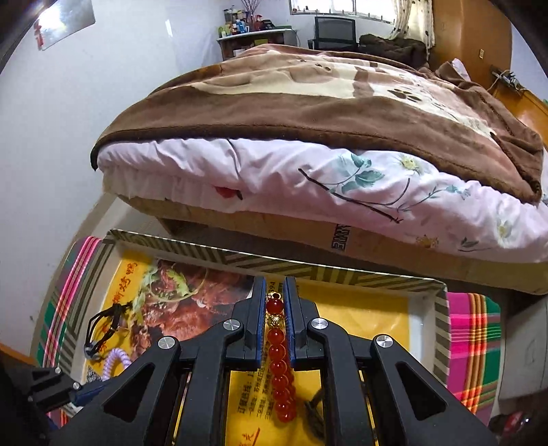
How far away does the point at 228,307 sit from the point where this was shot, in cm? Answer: Approx. 16.0 cm.
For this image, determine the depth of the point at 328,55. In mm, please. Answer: Approx. 1029 mm.
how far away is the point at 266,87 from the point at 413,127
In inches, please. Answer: Approx. 17.7 in.
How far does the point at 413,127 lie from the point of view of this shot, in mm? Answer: Approx. 402 mm.
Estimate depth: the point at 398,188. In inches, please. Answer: Approx. 11.6 in.
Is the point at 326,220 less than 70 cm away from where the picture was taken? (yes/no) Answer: Yes.
